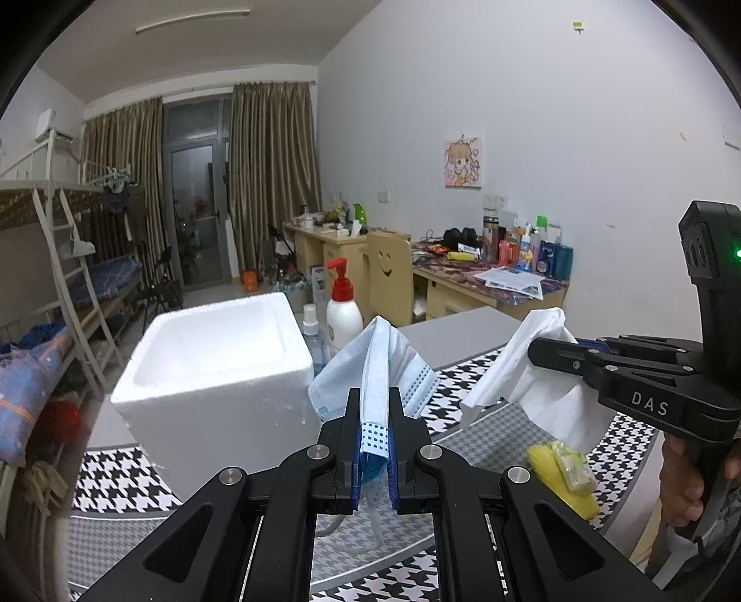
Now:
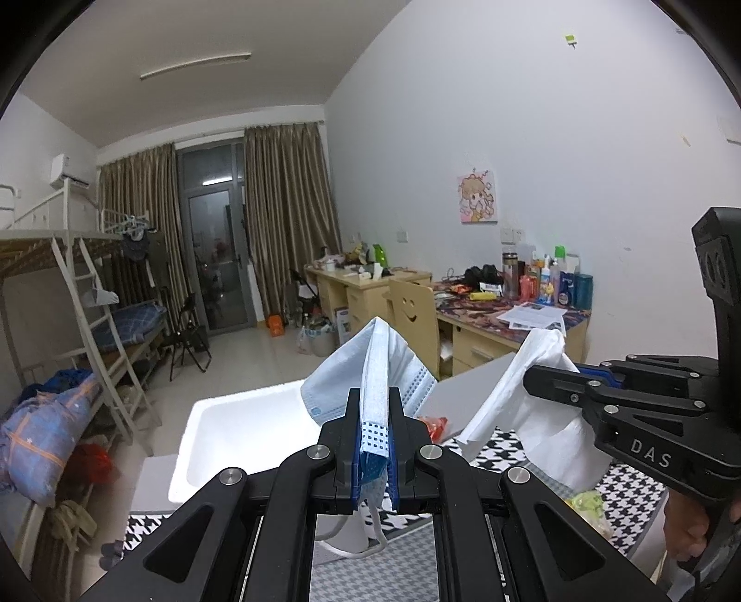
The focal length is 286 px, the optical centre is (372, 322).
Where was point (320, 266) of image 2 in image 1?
[298, 222]
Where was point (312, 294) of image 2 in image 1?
[288, 251]
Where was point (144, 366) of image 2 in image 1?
[118, 322]
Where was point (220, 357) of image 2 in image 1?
hidden
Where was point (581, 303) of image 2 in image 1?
[559, 272]
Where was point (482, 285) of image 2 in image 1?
[460, 246]
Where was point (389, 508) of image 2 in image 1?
hidden
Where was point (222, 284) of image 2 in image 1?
[199, 241]
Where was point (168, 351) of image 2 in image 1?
[142, 306]
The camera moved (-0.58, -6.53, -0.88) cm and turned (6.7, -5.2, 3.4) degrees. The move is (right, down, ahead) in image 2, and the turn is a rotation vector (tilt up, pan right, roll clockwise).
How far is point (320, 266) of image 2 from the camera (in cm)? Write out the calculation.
Match in image 1: (298, 222)
Lens distortion: small
Without the rotation = (298, 222) rotated by (-6.7, 5.2, -3.4) degrees = (323, 263)
Disparity in x = 323 − 320 = 3 px, too small to triangulate
Estimated depth ≈ 304.8 cm
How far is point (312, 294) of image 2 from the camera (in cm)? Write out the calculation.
Match in image 1: (288, 251)
Lens distortion: small
Without the rotation = (288, 251) rotated by (-6.7, 5.2, -3.4) degrees = (314, 291)
Disparity in y = 291 − 294 = -3 px, too small to triangulate
Estimated depth ≈ 314.6 cm
